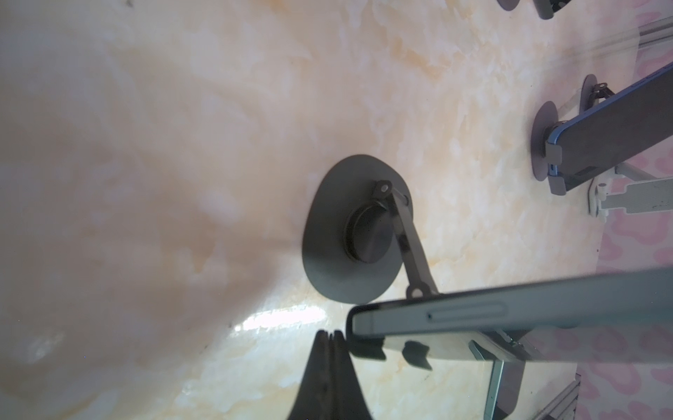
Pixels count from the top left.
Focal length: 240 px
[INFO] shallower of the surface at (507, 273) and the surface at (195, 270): the surface at (195, 270)
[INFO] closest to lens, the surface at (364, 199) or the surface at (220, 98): the surface at (220, 98)
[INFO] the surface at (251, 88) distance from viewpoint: 4.0 inches
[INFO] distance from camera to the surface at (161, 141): 3.4 inches
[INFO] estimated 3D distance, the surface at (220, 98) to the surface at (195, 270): 2.6 inches
